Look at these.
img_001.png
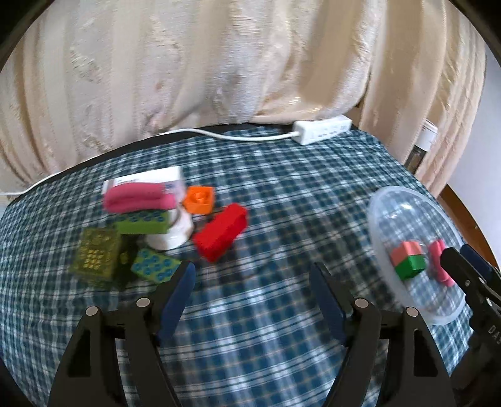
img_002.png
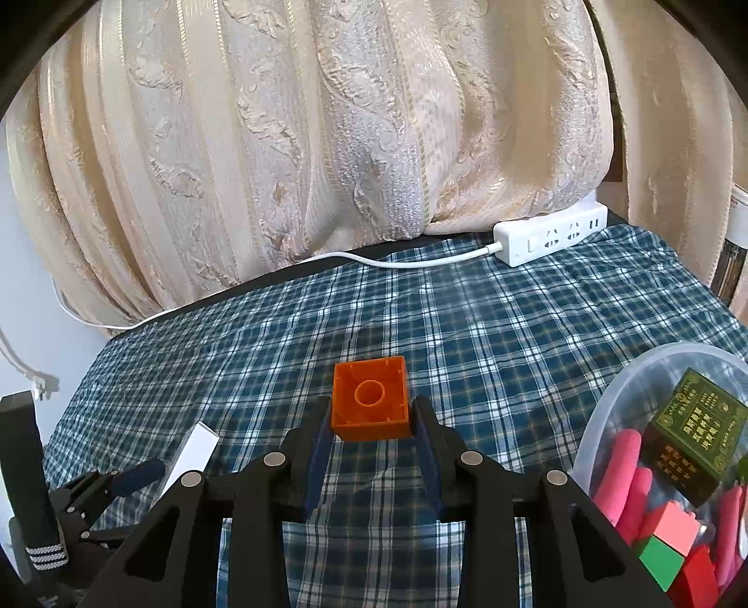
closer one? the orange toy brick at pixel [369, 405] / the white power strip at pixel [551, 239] the orange toy brick
